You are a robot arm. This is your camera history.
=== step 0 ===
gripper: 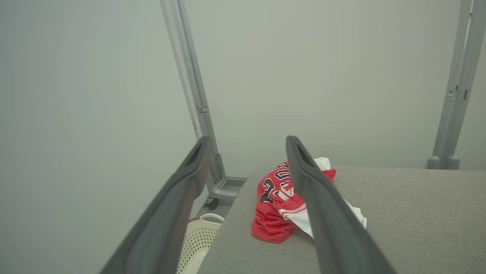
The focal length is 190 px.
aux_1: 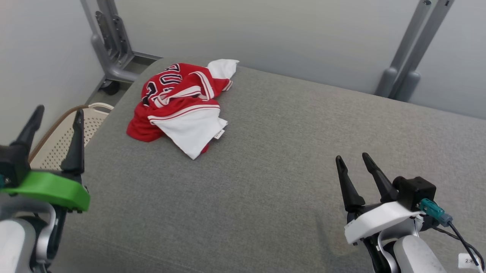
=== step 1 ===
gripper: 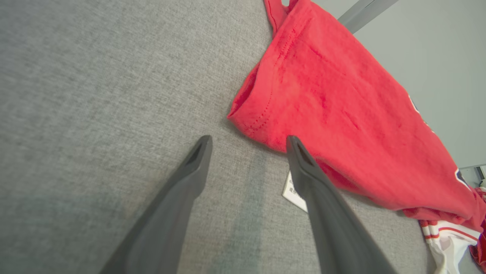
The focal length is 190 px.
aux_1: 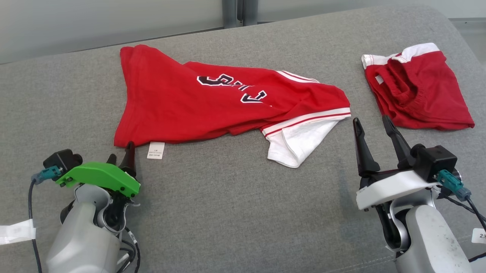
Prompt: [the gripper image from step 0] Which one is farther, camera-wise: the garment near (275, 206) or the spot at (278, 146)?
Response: Farther: the spot at (278, 146)

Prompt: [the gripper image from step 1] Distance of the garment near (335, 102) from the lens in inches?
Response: The garment near (335, 102) sits about 6.1 inches away.

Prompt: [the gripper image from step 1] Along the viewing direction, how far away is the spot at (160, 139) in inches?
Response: The spot at (160, 139) sits about 3.6 inches away.

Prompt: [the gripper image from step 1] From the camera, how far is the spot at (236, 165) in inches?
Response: The spot at (236, 165) sits about 4.2 inches away.

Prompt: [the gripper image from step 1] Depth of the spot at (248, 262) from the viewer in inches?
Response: Close to 3.6 inches.

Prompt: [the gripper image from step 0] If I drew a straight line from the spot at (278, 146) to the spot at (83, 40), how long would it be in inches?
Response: Straight line: 30.6 inches.

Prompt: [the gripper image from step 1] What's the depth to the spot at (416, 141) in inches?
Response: Around 6.5 inches.

